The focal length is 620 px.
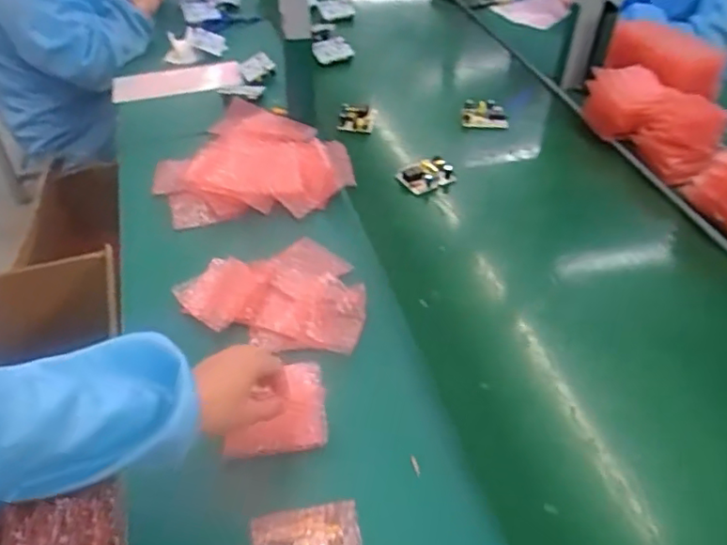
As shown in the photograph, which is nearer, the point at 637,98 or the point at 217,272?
the point at 217,272

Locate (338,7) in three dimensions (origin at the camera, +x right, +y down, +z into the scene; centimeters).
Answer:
(-5.8, -62.2, 144.2)

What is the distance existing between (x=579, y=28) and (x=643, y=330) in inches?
21.49

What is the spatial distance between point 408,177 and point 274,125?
0.243 metres

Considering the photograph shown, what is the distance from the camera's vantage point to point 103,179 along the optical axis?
4.253 feet

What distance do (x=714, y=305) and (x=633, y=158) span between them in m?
0.275

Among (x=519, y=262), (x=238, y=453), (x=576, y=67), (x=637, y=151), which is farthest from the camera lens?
(x=519, y=262)

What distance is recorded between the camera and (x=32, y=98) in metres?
1.348

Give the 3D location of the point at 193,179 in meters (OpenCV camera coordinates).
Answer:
(-0.257, -0.140, 0.932)

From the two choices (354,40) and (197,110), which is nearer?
(197,110)

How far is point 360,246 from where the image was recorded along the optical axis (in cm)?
87.9

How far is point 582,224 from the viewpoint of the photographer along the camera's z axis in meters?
1.184

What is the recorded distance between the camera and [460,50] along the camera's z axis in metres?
1.479

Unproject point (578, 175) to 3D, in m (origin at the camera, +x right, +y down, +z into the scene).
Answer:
(0.403, -0.183, 1.157)

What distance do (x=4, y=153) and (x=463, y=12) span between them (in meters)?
1.501

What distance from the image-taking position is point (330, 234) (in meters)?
0.892

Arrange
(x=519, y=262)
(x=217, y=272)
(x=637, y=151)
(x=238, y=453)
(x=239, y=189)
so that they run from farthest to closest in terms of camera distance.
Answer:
(x=519, y=262) → (x=637, y=151) → (x=239, y=189) → (x=217, y=272) → (x=238, y=453)

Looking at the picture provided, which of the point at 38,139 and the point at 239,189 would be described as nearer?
the point at 239,189

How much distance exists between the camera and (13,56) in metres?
1.287

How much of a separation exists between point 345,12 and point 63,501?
1.153 m

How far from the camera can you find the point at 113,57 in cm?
127.8

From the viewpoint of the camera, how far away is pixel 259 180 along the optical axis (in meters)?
0.916

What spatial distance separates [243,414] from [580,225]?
2.742ft
